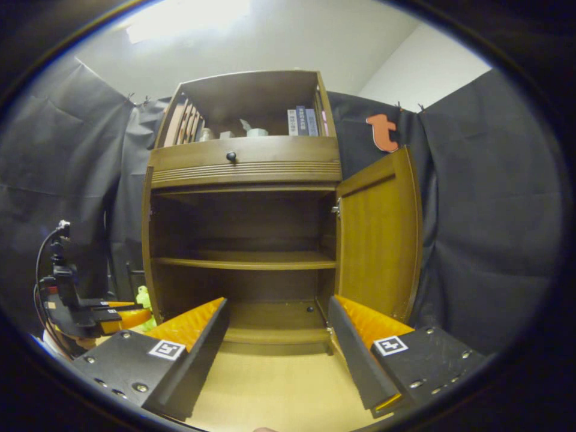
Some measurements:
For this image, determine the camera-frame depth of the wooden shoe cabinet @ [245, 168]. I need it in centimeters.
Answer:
49.1
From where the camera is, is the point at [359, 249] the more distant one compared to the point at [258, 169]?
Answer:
Nope.
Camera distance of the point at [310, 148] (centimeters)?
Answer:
52.1
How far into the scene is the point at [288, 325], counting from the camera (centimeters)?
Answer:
62.7
